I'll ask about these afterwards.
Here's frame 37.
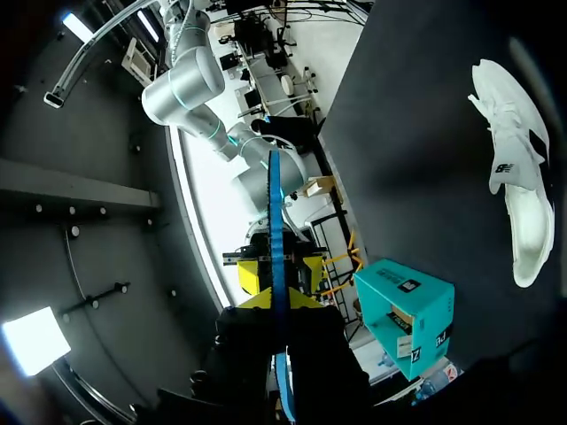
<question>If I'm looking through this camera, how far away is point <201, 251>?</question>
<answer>It's roughly 2.90 m from the lens.</answer>
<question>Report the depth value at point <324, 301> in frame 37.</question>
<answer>2.81 m from the camera.</answer>
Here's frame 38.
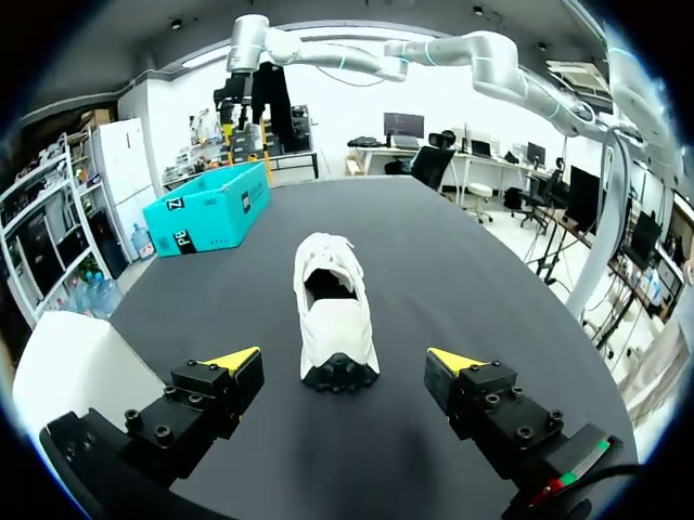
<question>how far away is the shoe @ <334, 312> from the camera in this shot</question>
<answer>That's 0.19 m.</answer>
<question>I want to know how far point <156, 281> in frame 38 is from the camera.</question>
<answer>Roughly 0.42 m.</answer>
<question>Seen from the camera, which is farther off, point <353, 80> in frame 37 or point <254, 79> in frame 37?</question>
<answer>point <254, 79> in frame 37</answer>
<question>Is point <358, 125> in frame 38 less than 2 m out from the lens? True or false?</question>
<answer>false</answer>
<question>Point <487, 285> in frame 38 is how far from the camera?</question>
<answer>0.37 m or so.</answer>
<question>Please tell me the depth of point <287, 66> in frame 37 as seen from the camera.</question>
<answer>2.81 m or so.</answer>
